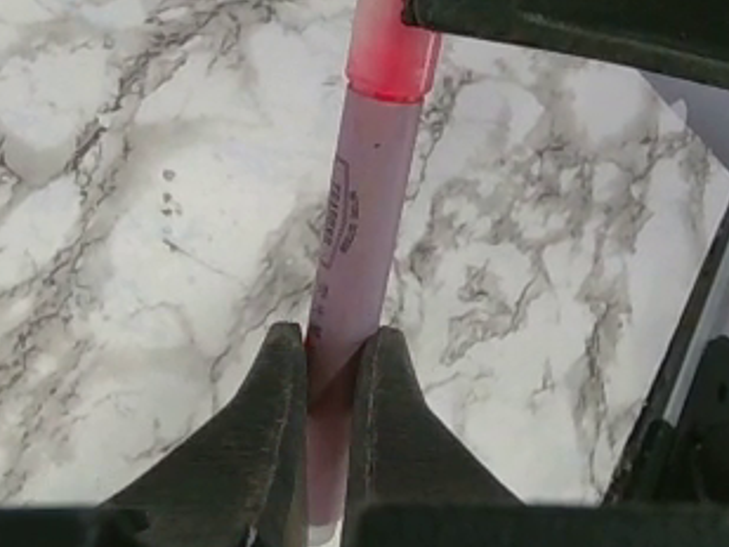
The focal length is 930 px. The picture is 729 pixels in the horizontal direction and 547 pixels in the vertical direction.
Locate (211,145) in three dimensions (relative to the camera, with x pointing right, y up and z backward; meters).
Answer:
(-0.074, 0.062, -0.446)

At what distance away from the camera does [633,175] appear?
62.6cm

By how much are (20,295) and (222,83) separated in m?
0.157

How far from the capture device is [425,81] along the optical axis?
127 millimetres

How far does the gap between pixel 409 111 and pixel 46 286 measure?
11.10 inches

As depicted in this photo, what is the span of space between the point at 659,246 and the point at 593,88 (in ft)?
0.401

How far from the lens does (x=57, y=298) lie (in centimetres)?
37.5

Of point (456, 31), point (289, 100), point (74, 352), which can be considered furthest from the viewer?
point (289, 100)

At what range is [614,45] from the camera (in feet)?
0.404

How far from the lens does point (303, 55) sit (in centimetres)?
50.3

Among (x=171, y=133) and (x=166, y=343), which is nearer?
(x=166, y=343)

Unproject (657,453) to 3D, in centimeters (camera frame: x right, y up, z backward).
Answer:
(16.4, -10.1, -52.0)

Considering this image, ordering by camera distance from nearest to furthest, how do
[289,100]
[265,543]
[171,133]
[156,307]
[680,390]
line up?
1. [265,543]
2. [156,307]
3. [171,133]
4. [289,100]
5. [680,390]

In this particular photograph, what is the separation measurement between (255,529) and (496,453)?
15.97 inches

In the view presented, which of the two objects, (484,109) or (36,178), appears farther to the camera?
(484,109)

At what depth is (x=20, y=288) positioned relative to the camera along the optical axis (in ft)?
1.208

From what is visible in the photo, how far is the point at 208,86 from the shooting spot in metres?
0.459

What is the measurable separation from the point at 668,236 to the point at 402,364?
0.532 metres

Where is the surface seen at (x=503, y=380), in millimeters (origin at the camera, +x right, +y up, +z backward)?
(73, -56, -487)

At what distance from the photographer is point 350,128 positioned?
129mm

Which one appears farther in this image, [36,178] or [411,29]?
[36,178]

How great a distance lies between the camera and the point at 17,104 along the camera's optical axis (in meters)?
0.399
